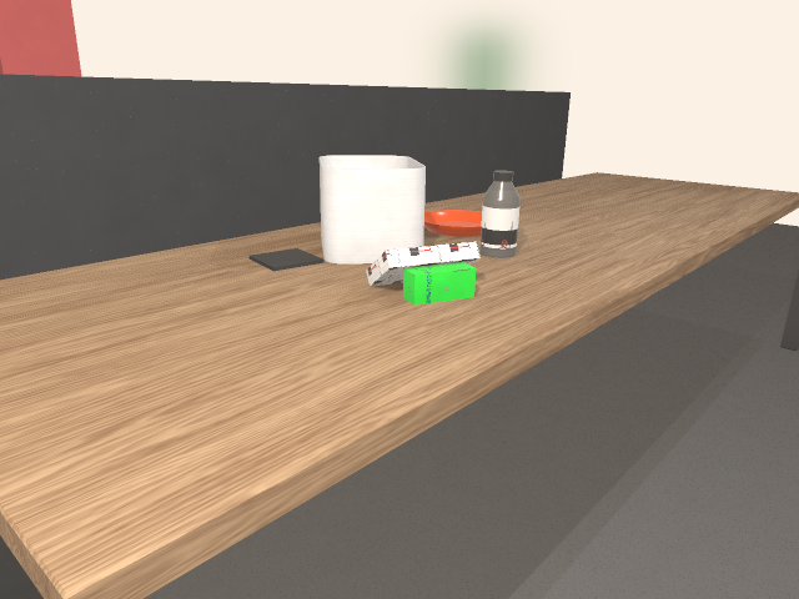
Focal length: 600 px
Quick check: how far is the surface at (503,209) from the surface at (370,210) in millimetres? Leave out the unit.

204

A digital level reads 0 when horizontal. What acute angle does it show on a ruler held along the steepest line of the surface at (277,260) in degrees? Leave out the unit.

1

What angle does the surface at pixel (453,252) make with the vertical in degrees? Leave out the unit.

33

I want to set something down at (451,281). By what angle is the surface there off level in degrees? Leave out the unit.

90

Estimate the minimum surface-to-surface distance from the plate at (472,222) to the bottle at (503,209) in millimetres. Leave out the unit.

72

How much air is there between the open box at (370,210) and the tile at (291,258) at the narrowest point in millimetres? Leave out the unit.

8

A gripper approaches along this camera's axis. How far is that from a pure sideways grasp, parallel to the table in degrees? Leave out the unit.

19

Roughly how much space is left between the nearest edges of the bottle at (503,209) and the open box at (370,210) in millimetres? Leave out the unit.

94

